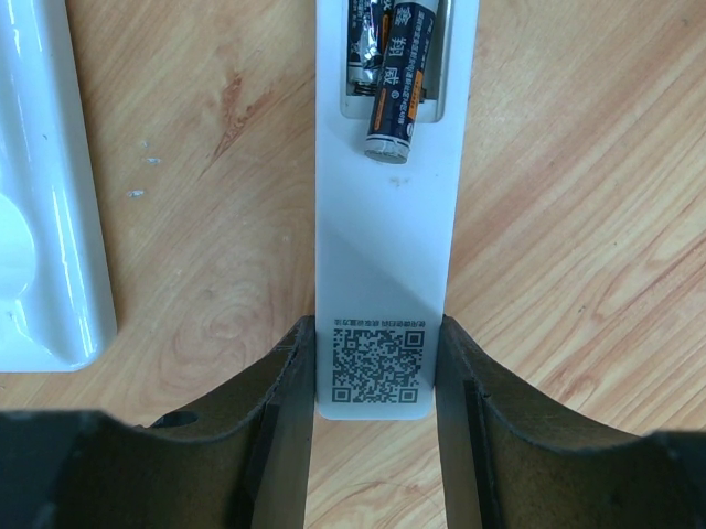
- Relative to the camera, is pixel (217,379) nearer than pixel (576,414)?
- no
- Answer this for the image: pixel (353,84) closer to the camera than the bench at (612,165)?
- yes
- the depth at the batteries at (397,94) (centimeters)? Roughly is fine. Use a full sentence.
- In this image, the depth of the batteries at (397,94) is roughly 10 cm.
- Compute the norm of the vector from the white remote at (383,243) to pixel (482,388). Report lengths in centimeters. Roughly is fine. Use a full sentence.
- The estimated distance from pixel (482,388) to the white remote at (383,243) is 5 cm.
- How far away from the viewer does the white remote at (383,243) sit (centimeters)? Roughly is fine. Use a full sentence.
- Along the camera's viewing axis, the white remote at (383,243) is 12 cm out.
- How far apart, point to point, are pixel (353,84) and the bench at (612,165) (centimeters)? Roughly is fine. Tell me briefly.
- Straight-line distance, pixel (353,84) to the bench at (612,165): 8 cm.
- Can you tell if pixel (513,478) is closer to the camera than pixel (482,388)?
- yes
